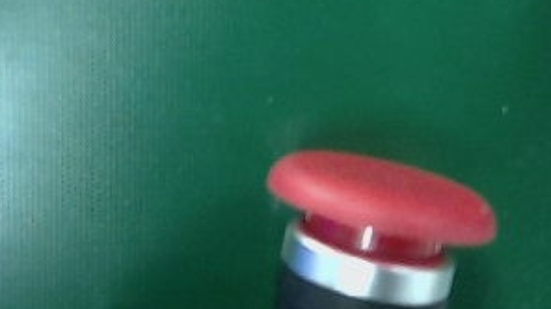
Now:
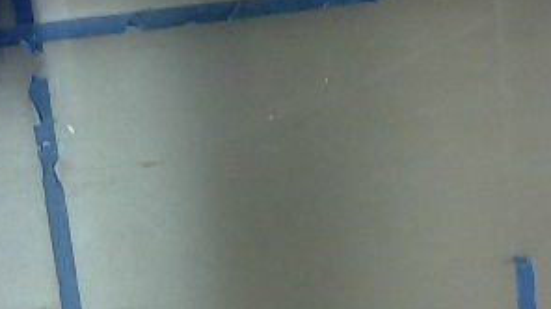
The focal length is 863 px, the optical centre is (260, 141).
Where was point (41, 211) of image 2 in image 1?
out of view
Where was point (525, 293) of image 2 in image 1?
out of view
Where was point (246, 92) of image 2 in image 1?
out of view
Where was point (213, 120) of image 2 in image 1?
out of view
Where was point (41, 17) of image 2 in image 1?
out of view
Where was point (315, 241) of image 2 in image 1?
out of view
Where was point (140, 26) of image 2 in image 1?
out of view
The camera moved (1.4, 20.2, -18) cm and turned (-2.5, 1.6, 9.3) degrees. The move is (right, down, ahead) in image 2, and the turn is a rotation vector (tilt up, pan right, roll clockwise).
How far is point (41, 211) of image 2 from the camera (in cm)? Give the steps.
In image 1: out of view, so can't triangulate
Estimated depth ≈ 44.5 cm
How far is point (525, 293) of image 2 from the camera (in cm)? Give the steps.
In image 1: out of view, so can't triangulate
Estimated depth ≈ 46.3 cm
